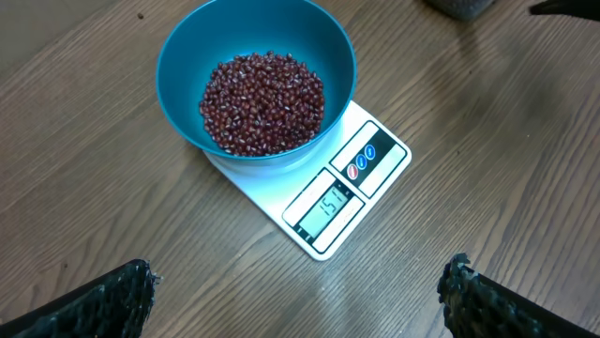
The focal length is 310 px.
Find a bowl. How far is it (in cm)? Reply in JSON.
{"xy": [234, 27], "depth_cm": 29.8}
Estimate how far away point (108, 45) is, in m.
0.39
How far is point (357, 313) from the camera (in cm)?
28.6
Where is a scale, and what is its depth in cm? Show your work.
Pixel: (317, 192)
Edges: (263, 209), (360, 107)
Apparent size = √((360 - 263)² + (209 - 107)²) = 141 px
True size ≈ 15.0 cm
Distance from the camera = focal length × true size / apparent size = 310 × 15.0 / 141 = 33.0 cm
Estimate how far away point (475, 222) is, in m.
0.31
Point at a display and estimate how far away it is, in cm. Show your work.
Pixel: (323, 211)
Edges: (306, 231), (340, 192)
Apparent size = √((340 - 306)² + (231 - 192)²) = 52 px
True size ≈ 5.2 cm
Distance from the camera = focal length × true size / apparent size = 310 × 5.2 / 52 = 31.0 cm
